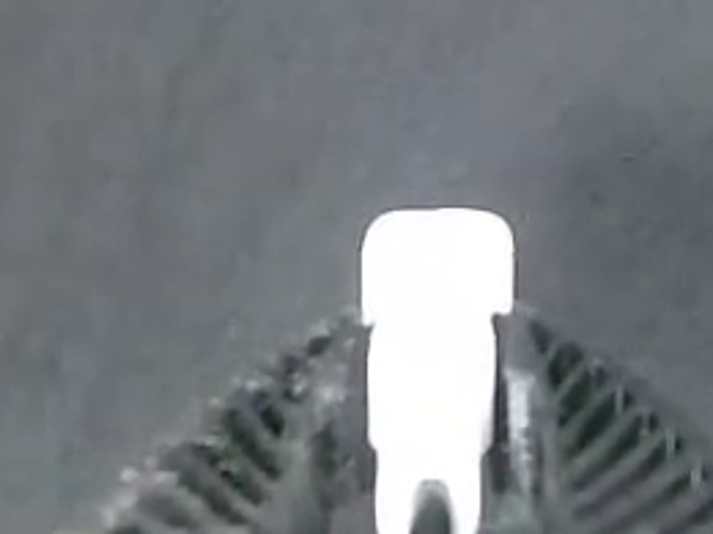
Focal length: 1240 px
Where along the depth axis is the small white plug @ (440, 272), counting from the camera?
127 mm

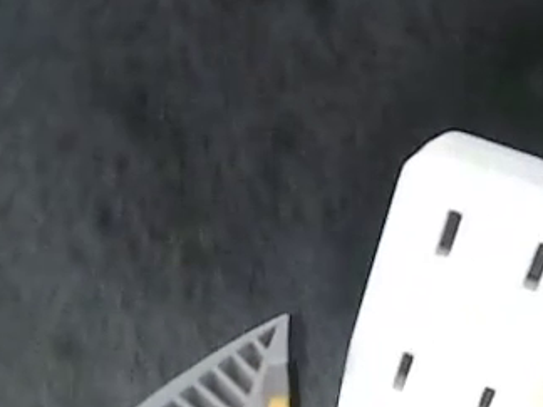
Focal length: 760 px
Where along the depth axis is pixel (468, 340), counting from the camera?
102 mm

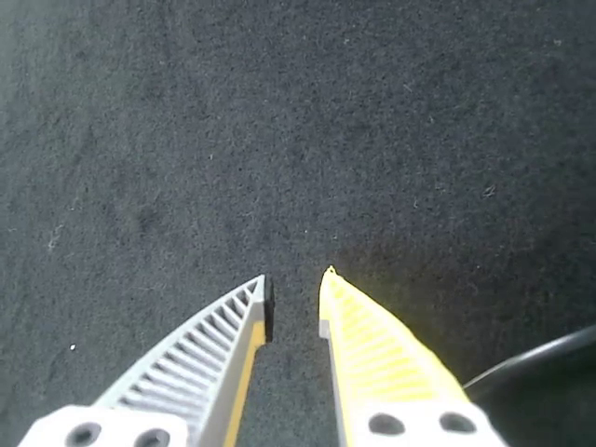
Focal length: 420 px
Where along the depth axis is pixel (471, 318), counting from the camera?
139 mm

